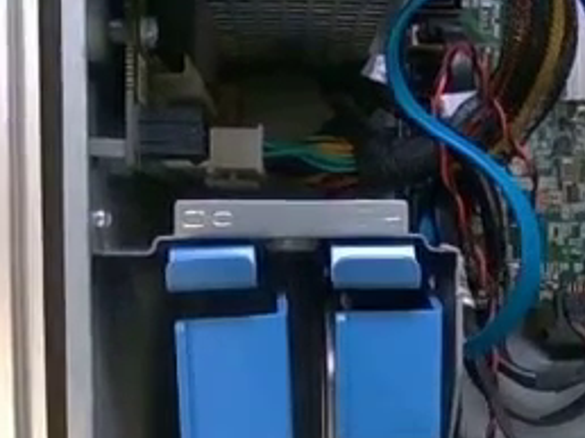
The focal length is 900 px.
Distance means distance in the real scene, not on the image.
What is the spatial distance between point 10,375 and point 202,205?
0.599 ft

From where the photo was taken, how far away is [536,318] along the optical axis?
0.309 m

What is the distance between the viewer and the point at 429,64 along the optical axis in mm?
278

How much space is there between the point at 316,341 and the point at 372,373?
0.015 metres

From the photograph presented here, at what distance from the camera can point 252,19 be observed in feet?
0.790

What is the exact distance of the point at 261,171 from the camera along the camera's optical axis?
9.14 inches

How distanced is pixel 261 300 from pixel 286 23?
10.0 centimetres

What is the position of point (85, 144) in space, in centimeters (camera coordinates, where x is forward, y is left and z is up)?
(16.0, 3.6, 1.3)

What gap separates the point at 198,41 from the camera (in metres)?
0.217

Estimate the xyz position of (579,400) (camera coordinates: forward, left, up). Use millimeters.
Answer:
(293, -97, -61)

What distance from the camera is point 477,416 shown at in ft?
1.017

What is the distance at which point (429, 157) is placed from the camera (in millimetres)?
242

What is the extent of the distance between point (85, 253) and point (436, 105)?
0.140 meters

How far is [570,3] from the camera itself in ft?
0.789

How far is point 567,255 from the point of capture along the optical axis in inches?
12.07

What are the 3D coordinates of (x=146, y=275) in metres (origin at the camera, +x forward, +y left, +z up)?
(0.181, 0.029, -0.011)

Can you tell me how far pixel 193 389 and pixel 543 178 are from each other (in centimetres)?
17.9

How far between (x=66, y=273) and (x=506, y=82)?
140 millimetres
